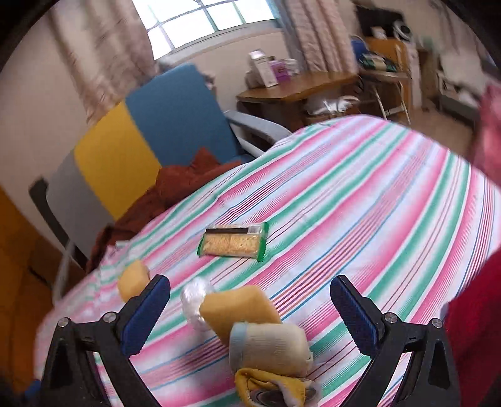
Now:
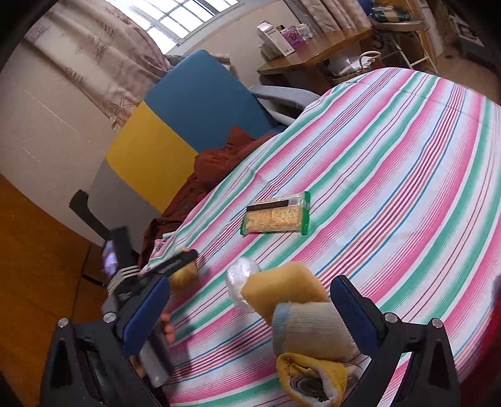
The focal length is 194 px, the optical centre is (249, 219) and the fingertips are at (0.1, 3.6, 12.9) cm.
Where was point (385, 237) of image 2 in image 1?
[337, 269]
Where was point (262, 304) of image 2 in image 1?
[219, 322]
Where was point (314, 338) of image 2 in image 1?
[271, 355]
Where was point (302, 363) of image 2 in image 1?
[261, 378]
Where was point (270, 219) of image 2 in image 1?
[228, 244]
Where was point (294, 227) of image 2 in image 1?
[251, 253]
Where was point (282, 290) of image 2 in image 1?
[240, 310]
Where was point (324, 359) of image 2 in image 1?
[280, 375]
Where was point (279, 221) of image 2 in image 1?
[237, 246]
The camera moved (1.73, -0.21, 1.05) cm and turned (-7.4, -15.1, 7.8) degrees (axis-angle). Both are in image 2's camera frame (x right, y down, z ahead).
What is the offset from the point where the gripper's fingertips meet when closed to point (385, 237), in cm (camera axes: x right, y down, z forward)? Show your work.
Same point in image 1: (337, 269)
Lens distortion: too large to triangulate
Depth by eye ≈ 16.8 cm
Right of the camera ≈ 14.5 cm
Down from the camera ≈ 1.9 cm
From the fingertips = (right, down, depth) - fingertips = (14.5, 1.9, 16.8) - (0.1, 3.6, 12.9) = (14.4, -1.7, 3.9) cm
Between the fingers? no
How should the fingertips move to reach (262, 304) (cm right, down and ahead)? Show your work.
Same point in image 1: (219, 322)
Lens distortion: too large to triangulate
Depth by eye ≈ 17.2 cm
Right of the camera ≈ 1.2 cm
Down from the camera ≈ 8.1 cm
From the fingertips = (right, down, depth) - fingertips = (1.2, 8.1, 17.2) - (0.1, 3.6, 12.9) = (1.1, 4.5, 4.3) cm
Between the fingers? no
